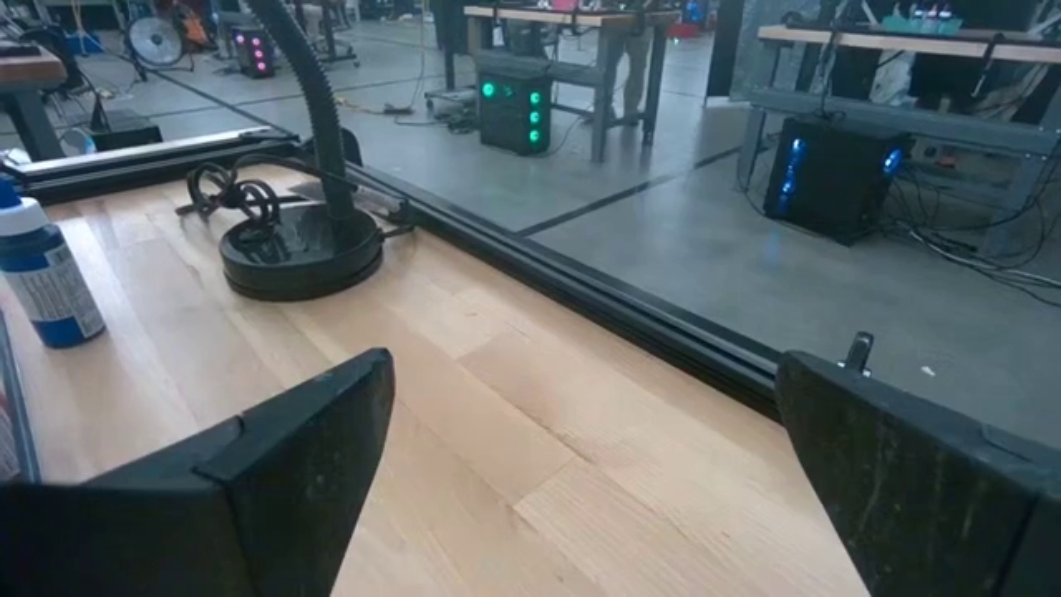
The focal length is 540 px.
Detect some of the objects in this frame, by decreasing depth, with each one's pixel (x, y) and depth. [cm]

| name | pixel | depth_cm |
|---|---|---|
| black computer tower | [254, 48] | 479.1 |
| black computer tower | [514, 106] | 335.2 |
| black computer tower | [831, 179] | 228.1 |
| wooden workbench | [973, 43] | 183.9 |
| black coiled cable | [211, 186] | 64.2 |
| black round lamp base | [307, 256] | 44.9 |
| blue bottle | [37, 262] | 33.3 |
| wooden workbench | [532, 448] | 29.1 |

